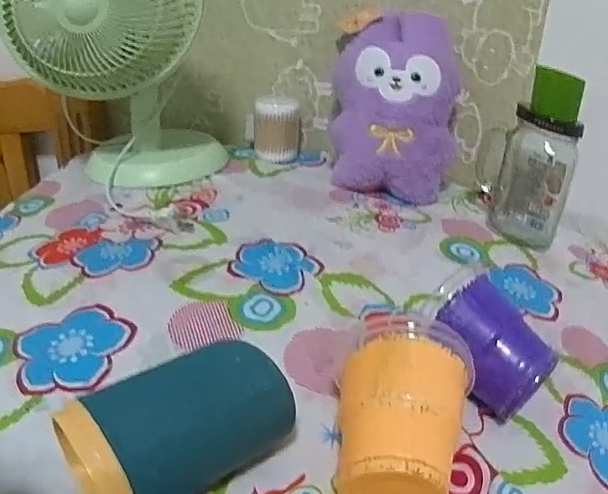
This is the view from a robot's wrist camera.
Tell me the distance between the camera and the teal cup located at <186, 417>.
Approx. 21.2 cm
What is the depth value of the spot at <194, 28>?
Approx. 46.6 cm
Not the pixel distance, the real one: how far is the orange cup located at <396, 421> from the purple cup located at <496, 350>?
Approx. 9.7 cm
